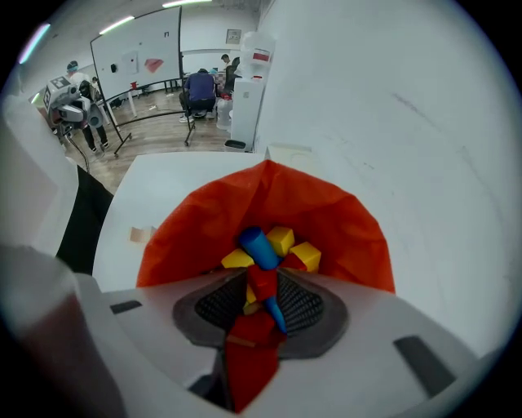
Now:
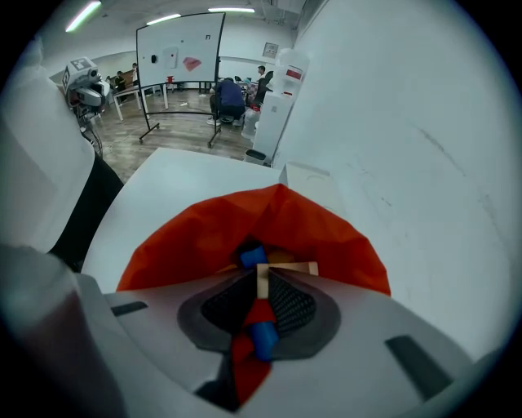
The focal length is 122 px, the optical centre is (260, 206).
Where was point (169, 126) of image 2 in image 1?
[141, 134]
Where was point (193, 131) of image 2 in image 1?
[167, 132]
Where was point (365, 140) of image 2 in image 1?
[340, 110]
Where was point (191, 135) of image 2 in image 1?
[166, 138]
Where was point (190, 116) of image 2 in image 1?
[161, 118]
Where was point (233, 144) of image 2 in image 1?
[210, 138]
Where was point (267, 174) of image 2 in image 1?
[250, 158]
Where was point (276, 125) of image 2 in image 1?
[251, 111]
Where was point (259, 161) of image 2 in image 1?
[240, 149]
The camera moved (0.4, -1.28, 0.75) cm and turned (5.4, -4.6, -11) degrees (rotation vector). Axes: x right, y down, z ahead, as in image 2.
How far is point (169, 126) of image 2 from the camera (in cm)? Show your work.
In image 1: (141, 134)
Lens distortion: too large to triangulate
Depth ≈ 170.1 cm
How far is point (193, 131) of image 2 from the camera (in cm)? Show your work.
In image 1: (167, 132)
Lens distortion: too large to triangulate
Depth ≈ 173.6 cm
